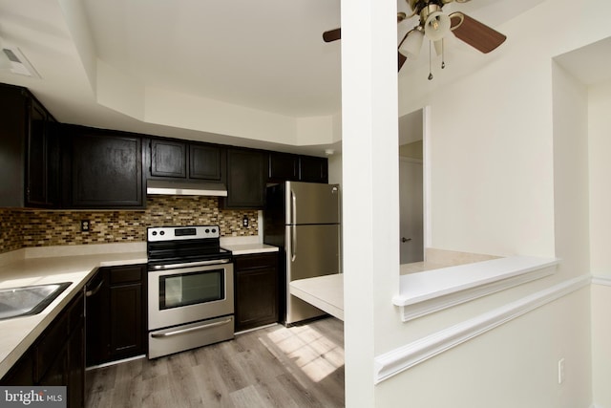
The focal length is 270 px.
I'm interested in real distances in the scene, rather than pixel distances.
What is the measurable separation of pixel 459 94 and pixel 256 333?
288 centimetres

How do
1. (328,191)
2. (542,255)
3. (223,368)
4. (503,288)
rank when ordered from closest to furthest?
(503,288)
(542,255)
(223,368)
(328,191)

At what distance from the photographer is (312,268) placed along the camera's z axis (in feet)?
10.5

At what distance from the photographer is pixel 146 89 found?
2.44 m

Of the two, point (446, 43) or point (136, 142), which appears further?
point (136, 142)

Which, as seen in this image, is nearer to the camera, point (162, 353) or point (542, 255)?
point (542, 255)

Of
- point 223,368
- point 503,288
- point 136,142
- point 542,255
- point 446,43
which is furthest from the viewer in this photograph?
point 136,142

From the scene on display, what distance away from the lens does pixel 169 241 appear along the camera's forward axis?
2721mm

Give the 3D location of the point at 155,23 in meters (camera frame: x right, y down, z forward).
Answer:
(-0.93, -1.11, 1.65)

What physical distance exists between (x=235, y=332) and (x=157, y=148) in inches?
82.2

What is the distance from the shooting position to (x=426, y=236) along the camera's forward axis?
6.62 feet

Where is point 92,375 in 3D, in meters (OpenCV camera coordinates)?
(-1.72, 1.38, 2.16)

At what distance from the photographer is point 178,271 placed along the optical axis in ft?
8.25

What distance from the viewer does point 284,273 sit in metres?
3.10

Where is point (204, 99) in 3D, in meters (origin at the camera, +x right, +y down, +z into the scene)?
(-1.02, -1.05, 2.71)

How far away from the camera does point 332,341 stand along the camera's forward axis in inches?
107

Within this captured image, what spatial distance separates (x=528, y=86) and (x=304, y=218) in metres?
2.23

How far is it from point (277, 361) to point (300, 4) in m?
2.65

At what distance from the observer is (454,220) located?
6.09ft

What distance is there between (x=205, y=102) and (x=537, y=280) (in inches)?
114

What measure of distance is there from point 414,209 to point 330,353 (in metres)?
2.07

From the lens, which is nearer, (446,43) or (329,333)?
(446,43)

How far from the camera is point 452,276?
952 millimetres
